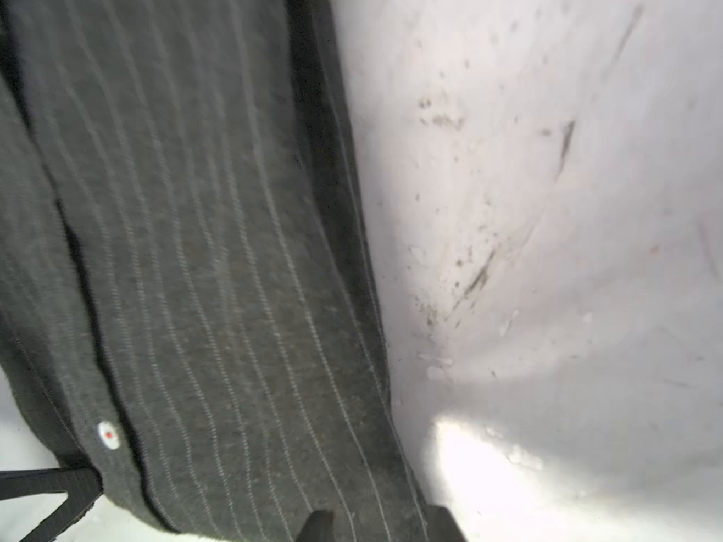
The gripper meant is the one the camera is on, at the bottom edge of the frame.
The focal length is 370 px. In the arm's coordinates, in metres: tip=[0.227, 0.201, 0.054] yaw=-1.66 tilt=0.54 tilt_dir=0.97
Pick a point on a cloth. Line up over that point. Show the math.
Cloth: pixel (120, 171)
Going straight down, the gripper lands at: (409, 473)
Error right in the picture ≈ -0.077 m
Error up in the picture ≈ 0.084 m
Picture right, in the arm's axes = (cos(yaw), sin(yaw)) = (cos(-1.66), sin(-1.66)) = (-0.089, -0.996)
Picture up, in the arm's axes = (-sin(yaw), cos(yaw)) = (0.996, -0.089)
Move = error right × picture right + error up × picture up = -0.077 × (-0.089, -0.996) + 0.084 × (0.996, -0.089) = (0.091, 0.069) m
Target = tip + move = (0.227, 0.201) + (0.091, 0.069) = (0.318, 0.270) m
Distance to move = √(0.091² + 0.069²) = 0.114 m
Lined up to begin with (within 0.02 m)? 0.114 ≥ 0.02, so no
